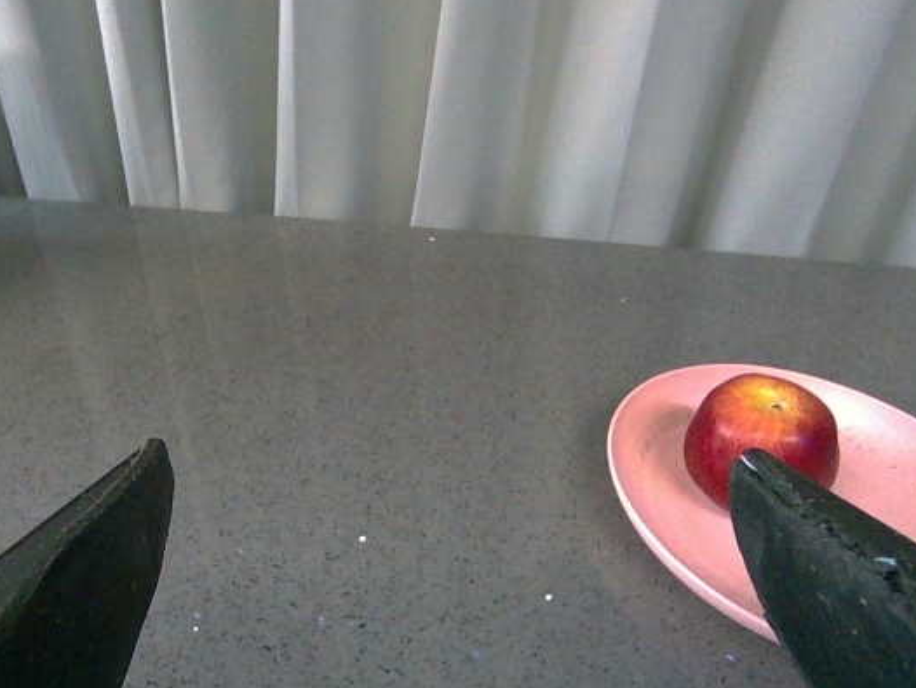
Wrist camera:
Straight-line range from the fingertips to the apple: thirteen inches.
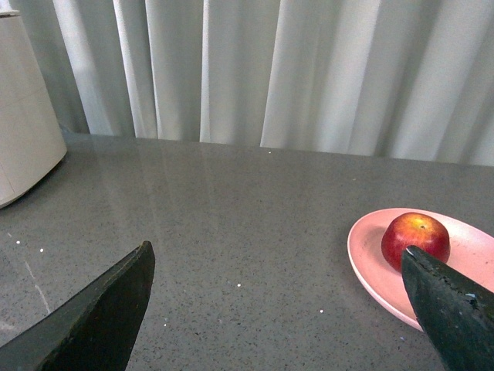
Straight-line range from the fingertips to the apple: thirteen inches.
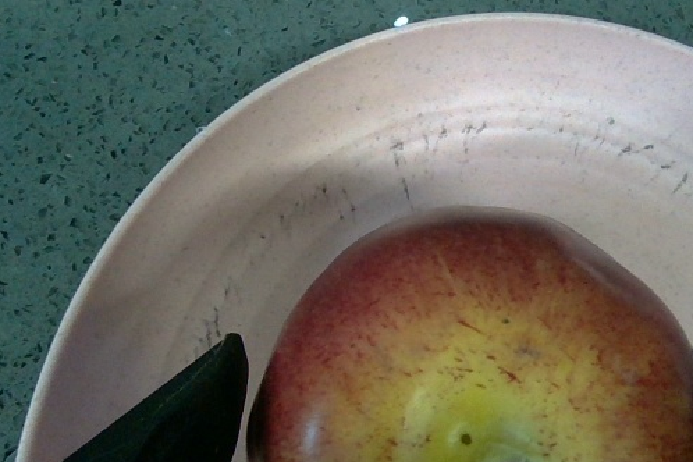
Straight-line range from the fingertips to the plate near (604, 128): four inches.
